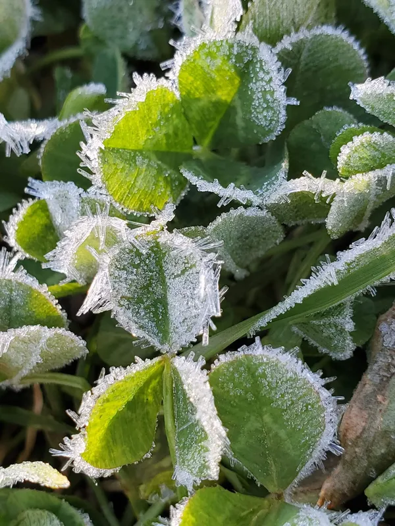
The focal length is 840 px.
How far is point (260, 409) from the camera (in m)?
0.088
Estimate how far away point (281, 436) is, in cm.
8.9
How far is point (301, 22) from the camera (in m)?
0.101
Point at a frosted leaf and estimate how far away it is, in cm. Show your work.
Pixel: (280, 409)
Edges: (241, 348), (305, 475)
Apparent size = √((305 − 241)² + (475 − 348)²) = 142 px
Real size ≈ 1.5 cm
Depth = focal length × real size / apparent size = 840 × 1.5 / 142 = 8.9 cm
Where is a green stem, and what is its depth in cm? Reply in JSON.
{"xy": [57, 380], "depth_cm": 10.1}
